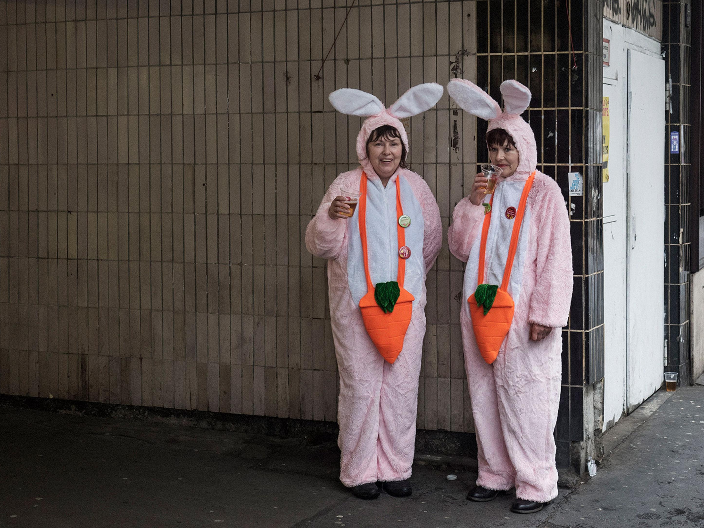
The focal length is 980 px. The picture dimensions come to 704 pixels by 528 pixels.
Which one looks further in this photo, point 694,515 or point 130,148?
point 130,148

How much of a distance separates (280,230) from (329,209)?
124cm

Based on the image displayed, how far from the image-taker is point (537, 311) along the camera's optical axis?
490 cm

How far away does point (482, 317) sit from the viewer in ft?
16.3

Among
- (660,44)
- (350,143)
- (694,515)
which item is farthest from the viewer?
(660,44)

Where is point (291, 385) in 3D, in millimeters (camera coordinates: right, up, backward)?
(-387, -773, -6238)

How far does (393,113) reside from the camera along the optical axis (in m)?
5.17

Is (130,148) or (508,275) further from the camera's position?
(130,148)

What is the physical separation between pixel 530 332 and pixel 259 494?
1676mm

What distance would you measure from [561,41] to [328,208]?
1.59 metres

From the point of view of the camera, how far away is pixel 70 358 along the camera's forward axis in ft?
22.3

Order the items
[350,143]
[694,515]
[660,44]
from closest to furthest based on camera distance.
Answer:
[694,515], [350,143], [660,44]

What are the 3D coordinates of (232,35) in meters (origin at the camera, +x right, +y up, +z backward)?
(-0.76, 1.45, -6.20)

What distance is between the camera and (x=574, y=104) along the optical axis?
17.4ft

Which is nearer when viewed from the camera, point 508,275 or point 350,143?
point 508,275

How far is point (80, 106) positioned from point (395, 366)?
9.88ft

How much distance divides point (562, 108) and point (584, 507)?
2124 mm

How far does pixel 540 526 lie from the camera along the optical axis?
4.76 m

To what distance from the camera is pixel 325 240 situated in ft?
16.7

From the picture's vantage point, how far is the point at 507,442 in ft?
16.6

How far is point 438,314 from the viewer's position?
576cm

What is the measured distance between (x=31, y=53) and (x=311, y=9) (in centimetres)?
213

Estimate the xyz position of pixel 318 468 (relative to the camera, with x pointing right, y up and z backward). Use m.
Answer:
(-0.19, -1.19, -5.69)
